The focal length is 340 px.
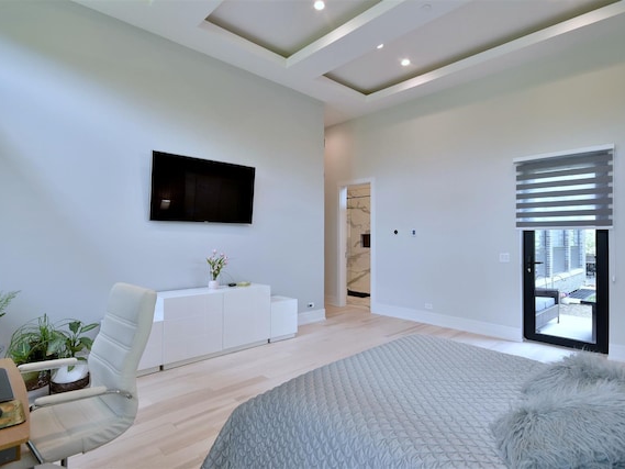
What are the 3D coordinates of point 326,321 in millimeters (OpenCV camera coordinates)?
(221, 1347, 5233)

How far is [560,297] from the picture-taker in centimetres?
401

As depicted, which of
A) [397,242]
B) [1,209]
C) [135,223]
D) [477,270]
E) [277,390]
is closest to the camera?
[277,390]

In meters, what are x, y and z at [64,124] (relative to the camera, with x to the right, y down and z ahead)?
(-2.30, -1.02, 3.09)

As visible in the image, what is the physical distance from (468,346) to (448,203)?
3.16 meters

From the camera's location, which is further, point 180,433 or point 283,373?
point 283,373

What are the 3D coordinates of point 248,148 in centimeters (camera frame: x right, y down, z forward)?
(-85, -114, 449)

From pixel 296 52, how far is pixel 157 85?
1693mm

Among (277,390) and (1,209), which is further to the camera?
(1,209)

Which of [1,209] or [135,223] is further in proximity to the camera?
[135,223]

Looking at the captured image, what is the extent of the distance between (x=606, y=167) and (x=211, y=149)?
441 cm

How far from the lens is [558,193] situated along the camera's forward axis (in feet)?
12.8

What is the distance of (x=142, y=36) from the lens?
3.56 metres

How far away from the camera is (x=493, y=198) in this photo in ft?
14.6

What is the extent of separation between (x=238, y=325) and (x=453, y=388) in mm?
2754

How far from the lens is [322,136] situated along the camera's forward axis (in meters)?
5.38

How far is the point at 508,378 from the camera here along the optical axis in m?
1.64

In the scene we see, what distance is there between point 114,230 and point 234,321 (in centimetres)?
156

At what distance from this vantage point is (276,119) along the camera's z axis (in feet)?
15.7

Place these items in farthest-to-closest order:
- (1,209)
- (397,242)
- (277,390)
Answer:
(397,242) > (1,209) > (277,390)

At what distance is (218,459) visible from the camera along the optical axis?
1.51 metres

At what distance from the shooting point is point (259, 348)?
155 inches

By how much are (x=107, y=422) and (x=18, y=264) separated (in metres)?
2.22
